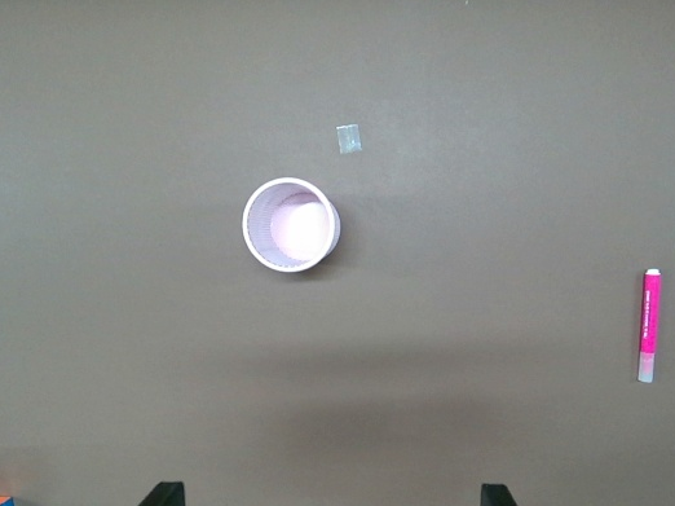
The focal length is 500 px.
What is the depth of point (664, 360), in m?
0.59
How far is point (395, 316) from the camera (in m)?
0.59
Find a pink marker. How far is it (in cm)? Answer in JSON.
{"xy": [651, 300], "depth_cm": 57.0}
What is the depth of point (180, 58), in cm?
55.3
